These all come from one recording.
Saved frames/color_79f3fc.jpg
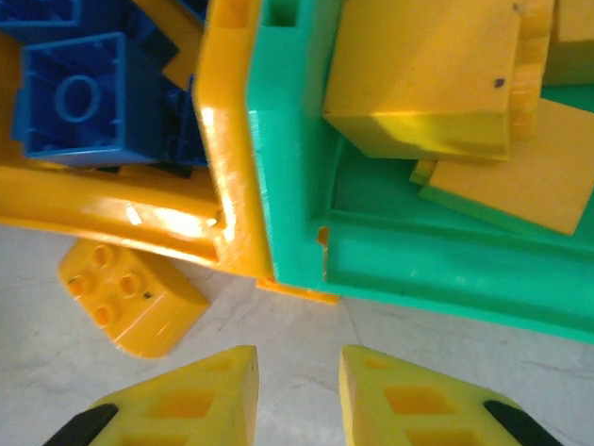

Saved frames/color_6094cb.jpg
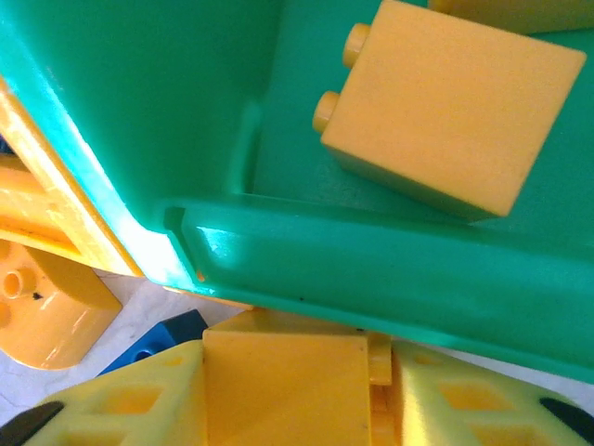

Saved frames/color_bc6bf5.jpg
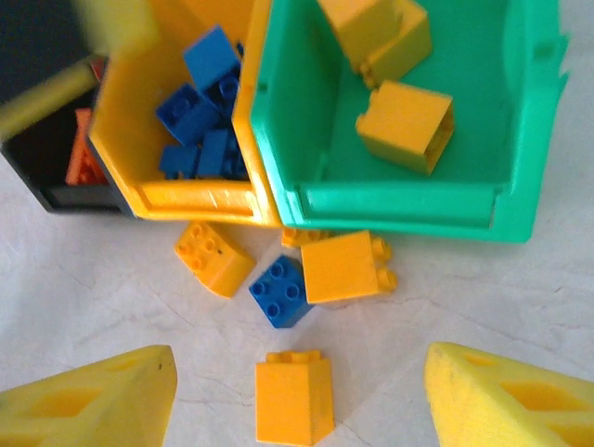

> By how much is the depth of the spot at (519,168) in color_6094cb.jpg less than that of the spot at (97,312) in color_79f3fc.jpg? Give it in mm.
75 millimeters.
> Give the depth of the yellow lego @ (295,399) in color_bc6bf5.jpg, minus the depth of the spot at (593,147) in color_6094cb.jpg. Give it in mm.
95 millimeters.
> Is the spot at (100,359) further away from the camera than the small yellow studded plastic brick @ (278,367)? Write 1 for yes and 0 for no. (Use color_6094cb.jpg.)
1
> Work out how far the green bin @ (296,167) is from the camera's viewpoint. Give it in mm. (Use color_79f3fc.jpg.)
75 millimeters.
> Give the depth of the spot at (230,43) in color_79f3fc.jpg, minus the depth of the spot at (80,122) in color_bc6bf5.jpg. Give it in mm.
-237 millimeters.
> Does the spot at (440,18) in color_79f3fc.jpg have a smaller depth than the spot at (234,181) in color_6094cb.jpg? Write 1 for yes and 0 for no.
1
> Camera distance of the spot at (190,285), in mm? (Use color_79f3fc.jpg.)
153 millimeters.
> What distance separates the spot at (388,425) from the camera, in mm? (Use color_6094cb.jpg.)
82 millimeters.
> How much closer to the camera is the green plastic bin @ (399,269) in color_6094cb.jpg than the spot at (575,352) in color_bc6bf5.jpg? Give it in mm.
99 millimeters.
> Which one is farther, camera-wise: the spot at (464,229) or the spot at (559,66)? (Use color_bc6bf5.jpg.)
The spot at (464,229).
